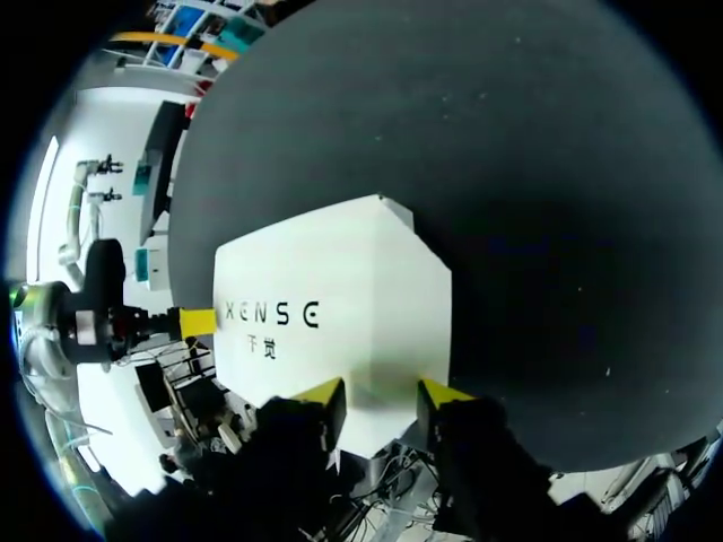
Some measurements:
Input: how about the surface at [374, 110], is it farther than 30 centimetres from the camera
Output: no
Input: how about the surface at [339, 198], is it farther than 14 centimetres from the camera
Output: yes
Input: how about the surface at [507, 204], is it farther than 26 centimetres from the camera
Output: no
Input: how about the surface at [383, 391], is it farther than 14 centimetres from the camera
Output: no
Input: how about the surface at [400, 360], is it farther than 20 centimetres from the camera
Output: no
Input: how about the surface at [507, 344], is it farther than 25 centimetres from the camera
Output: no
